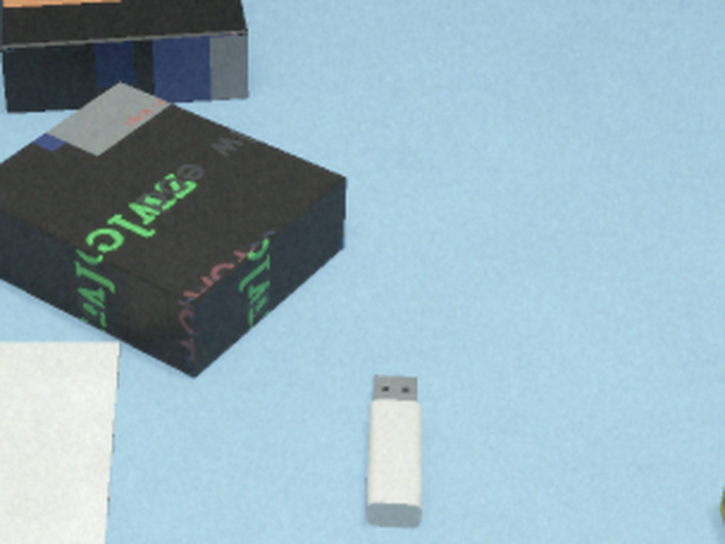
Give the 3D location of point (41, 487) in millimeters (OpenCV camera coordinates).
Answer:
(-83, 56, 452)

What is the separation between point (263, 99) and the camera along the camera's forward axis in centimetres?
60.4

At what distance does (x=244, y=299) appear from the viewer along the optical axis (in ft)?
1.633

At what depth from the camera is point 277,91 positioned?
60.8 centimetres

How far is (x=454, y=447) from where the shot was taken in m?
0.475

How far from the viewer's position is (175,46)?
0.585 m

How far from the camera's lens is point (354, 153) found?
1.903 feet

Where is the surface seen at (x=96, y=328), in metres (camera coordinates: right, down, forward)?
(-0.076, 0.016, 0.505)

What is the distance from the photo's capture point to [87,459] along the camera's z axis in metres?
0.461

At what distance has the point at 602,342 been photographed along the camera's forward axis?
51.1cm

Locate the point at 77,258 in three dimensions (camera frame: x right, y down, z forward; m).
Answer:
(-0.080, -0.004, 0.493)

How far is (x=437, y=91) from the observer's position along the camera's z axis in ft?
2.004
